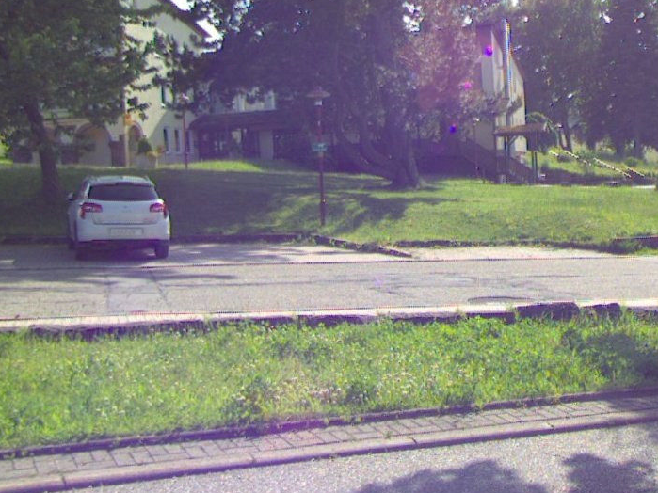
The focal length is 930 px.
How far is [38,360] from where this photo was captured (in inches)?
283

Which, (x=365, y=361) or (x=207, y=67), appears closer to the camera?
(x=365, y=361)

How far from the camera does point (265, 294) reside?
12.9 metres

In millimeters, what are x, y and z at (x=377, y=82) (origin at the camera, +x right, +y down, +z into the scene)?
(1766, -5725, 33363)

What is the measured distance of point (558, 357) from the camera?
7094 mm

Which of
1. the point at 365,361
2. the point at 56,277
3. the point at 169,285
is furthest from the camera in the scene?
the point at 56,277

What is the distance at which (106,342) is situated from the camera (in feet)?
25.8

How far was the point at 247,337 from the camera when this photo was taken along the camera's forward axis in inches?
320

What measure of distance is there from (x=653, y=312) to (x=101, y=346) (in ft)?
18.2

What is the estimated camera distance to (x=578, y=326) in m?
8.68

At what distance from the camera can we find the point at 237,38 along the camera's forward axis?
1147 inches

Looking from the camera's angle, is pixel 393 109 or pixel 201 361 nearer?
pixel 201 361

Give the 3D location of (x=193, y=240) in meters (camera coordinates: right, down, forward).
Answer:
(-3.14, -0.16, 22.14)

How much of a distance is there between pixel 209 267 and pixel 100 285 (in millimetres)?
2742

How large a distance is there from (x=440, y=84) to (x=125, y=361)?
79.4 feet

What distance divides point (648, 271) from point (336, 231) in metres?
8.65

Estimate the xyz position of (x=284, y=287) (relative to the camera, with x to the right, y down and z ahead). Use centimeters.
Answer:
(-62, 56, 1368)

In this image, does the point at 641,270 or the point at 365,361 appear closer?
the point at 365,361

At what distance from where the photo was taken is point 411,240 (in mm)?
21702

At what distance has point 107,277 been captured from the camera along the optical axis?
15.0m

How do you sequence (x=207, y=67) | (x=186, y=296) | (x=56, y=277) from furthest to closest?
(x=207, y=67), (x=56, y=277), (x=186, y=296)

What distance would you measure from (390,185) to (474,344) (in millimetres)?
22236

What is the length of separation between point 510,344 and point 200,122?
196ft
